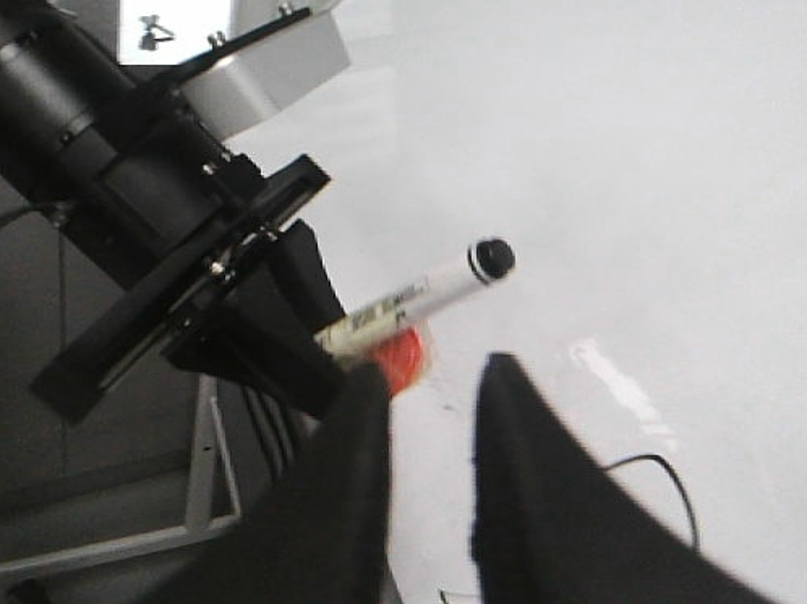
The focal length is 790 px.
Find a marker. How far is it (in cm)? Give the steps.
Pixel: (488, 261)
Endpoints: (330, 351), (510, 248)
Size in the image = √((510 − 330)² + (351 − 248)²) = 207 px
True size ≈ 8.1 cm
Distance = focal length × true size / size in the image = 790 × 8.1 / 207 = 30.9 cm
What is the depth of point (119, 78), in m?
0.291
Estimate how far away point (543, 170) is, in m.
0.542
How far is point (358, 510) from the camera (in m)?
0.075
